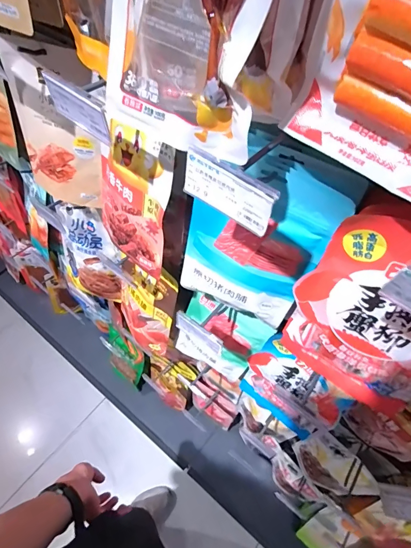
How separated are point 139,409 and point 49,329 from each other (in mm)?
540

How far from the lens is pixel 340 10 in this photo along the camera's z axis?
0.740ft

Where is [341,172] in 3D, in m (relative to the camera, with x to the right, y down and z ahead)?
(0.137, -0.103, 0.345)

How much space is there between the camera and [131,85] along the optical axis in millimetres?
280

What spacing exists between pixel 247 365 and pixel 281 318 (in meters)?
0.234

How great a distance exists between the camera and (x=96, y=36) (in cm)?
36.1

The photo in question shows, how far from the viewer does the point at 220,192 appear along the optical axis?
278 millimetres

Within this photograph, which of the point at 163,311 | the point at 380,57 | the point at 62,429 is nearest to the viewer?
the point at 380,57

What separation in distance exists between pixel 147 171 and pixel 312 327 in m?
0.290

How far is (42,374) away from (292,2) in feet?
6.169

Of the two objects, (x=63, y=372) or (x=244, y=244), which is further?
(x=63, y=372)

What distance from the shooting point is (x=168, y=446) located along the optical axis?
1.266 meters

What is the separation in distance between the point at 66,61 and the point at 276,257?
39.4 centimetres

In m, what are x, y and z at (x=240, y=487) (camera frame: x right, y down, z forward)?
(0.122, 0.749, 1.196)

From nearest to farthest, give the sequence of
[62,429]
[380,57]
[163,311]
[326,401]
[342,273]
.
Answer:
[380,57], [342,273], [326,401], [163,311], [62,429]

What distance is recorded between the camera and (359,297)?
372 millimetres

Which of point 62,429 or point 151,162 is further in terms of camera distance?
point 62,429

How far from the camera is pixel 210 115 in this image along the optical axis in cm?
24.9

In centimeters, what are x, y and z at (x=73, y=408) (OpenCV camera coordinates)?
(-67.8, 68.8, 174.3)

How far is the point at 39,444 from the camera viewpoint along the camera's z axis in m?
1.662

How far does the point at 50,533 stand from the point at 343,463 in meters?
0.632

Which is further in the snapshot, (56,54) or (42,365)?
(42,365)

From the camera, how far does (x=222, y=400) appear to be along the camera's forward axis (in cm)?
111.2
